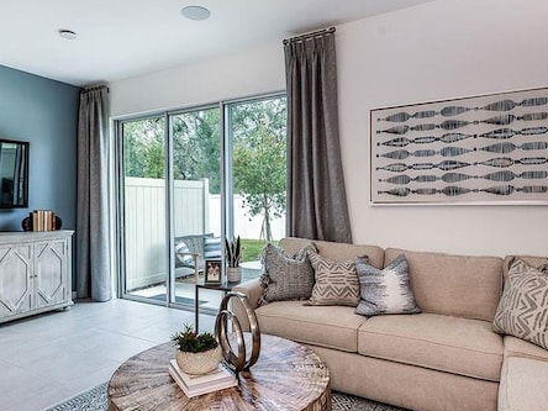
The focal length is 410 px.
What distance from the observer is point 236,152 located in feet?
14.1

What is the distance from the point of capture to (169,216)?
15.5 ft

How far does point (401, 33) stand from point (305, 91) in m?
0.88

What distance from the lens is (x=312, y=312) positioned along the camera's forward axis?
2726mm

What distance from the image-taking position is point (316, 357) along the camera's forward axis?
1944 mm

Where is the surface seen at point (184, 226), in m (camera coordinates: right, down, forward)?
(-1.03, 0.24, 4.72)

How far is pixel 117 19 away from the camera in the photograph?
3.32 meters

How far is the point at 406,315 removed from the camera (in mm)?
2679

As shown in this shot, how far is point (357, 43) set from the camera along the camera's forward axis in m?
3.44

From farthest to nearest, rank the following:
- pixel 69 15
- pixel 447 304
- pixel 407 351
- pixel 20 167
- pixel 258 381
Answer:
pixel 20 167, pixel 69 15, pixel 447 304, pixel 407 351, pixel 258 381

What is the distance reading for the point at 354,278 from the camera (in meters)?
2.91

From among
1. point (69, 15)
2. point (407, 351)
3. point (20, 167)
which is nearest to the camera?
point (407, 351)

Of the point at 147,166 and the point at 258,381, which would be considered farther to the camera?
the point at 147,166

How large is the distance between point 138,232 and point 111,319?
120 centimetres

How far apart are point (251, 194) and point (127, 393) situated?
2.75 metres

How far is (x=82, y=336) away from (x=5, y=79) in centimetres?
293

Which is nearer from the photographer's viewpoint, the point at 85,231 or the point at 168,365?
the point at 168,365

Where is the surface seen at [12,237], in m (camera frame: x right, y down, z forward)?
(-2.60, 0.32, 4.04)

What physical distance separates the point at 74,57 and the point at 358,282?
3588 millimetres

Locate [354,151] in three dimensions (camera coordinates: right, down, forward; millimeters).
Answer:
(679, -458, 3466)

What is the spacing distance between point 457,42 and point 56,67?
403cm

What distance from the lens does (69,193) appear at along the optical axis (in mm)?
5163

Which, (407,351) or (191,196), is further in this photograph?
(191,196)
